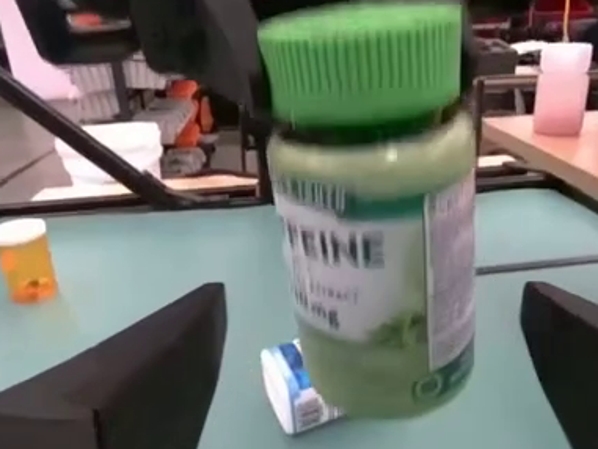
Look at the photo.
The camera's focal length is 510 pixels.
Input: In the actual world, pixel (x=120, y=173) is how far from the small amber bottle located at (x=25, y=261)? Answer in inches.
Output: Roughly 7 inches
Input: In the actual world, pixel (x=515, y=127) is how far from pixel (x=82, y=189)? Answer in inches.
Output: Roughly 22 inches
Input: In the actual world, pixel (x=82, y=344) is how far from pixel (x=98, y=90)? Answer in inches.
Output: Roughly 94 inches
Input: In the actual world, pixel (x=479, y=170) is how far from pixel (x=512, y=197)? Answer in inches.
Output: Roughly 3 inches
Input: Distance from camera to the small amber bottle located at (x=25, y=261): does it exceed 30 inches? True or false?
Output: False
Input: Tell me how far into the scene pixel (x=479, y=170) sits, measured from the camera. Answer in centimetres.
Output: Roughly 69 centimetres
